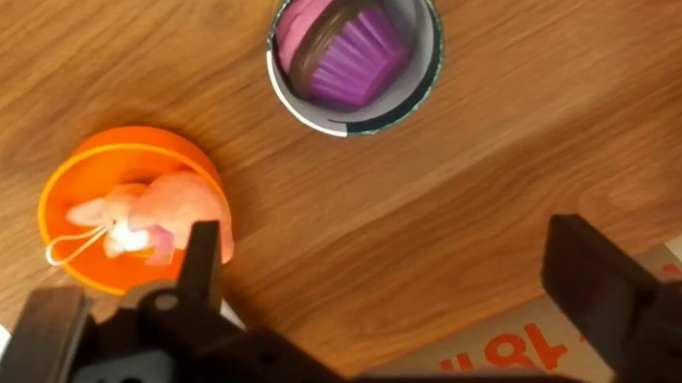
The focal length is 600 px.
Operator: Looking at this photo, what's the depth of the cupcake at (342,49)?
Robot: approx. 0.221 m
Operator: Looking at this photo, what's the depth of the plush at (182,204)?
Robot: approx. 0.253 m
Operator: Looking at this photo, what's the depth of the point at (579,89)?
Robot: approx. 0.290 m
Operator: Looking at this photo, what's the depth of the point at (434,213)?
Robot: approx. 0.314 m
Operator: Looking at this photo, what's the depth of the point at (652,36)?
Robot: approx. 0.281 m
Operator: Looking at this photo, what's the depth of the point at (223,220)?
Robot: approx. 0.267 m
